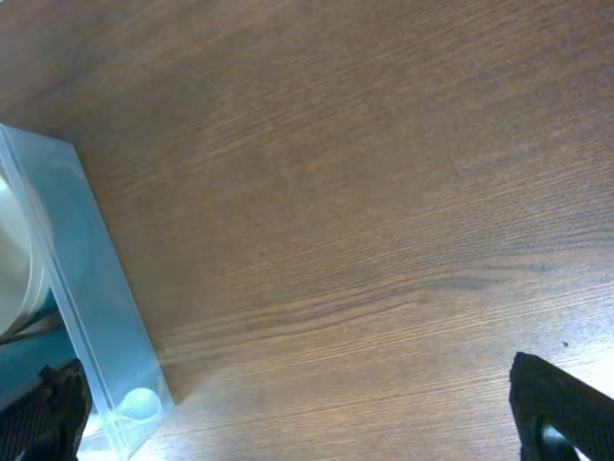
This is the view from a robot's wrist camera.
end effector aim correction toward the container @ column 133, row 404 (mm)	134 to the left and 213 down
the container @ column 133, row 404 depth from viewpoint (mm)	355
